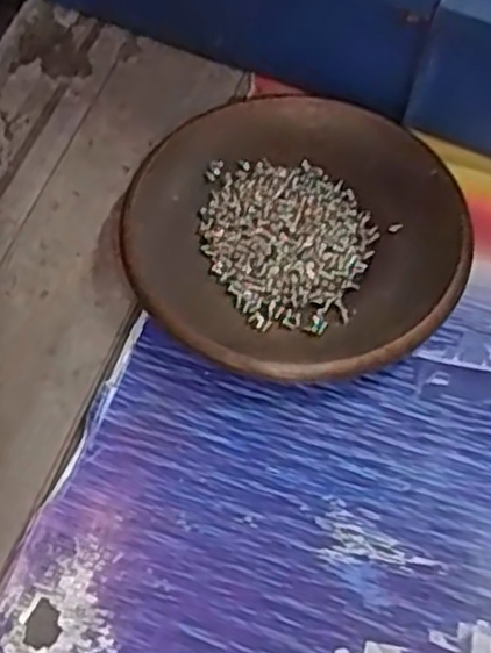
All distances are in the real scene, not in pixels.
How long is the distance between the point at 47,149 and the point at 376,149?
4.91 inches

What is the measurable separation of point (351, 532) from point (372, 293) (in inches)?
3.22

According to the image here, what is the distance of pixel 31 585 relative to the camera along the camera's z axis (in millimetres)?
240

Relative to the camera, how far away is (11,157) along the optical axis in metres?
0.329

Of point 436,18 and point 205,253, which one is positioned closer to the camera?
point 436,18

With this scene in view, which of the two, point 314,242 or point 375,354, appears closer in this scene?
point 375,354

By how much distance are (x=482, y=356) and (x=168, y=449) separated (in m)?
0.108

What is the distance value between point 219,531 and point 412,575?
5.8 centimetres

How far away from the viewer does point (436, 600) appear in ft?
0.802

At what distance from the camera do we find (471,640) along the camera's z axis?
0.239 meters

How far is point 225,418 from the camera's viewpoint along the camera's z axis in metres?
0.271

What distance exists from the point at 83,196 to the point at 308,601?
17.0cm

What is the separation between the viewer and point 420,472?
26.4cm

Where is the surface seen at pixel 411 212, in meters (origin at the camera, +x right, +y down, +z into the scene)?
(0.057, -0.039, 0.303)

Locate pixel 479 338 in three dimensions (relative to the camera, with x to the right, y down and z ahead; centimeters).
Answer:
(7.8, 0.5, 28.9)

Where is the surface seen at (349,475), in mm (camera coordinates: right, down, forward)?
(32, 47, 263)

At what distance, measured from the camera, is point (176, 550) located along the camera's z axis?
0.816ft

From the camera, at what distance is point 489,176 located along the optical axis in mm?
322

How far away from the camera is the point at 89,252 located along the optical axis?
1.000 feet

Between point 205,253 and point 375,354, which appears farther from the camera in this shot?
point 205,253

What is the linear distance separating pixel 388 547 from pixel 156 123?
0.186 meters
